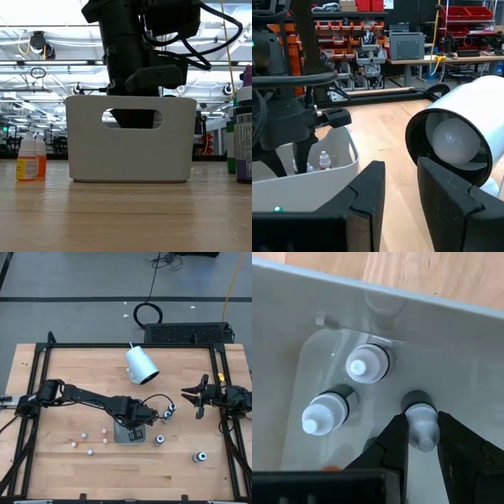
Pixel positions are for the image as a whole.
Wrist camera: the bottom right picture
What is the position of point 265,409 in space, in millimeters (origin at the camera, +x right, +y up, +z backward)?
(-58, -17, -124)

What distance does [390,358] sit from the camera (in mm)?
126

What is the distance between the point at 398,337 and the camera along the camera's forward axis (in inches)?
4.62

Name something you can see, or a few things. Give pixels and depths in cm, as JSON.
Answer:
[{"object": "food coloring bottle", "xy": [419, 414], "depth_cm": 9.7}]

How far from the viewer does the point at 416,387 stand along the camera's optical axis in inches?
4.97

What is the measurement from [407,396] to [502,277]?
0.261 feet

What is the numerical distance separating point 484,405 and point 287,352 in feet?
0.362

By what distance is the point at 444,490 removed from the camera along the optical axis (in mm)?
131

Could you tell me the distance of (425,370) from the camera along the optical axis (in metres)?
0.124

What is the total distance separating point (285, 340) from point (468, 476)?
10.2cm

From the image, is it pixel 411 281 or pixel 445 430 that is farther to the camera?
pixel 411 281

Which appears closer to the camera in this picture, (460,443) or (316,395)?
(460,443)

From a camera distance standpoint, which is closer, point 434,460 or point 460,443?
point 460,443

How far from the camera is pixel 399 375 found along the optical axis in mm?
127

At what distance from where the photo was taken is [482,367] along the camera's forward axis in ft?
0.387

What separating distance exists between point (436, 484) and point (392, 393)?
6.0cm

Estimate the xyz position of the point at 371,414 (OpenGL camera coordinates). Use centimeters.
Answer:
(-0.3, -2.1, -13.3)

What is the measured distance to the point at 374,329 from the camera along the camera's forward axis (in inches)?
4.41
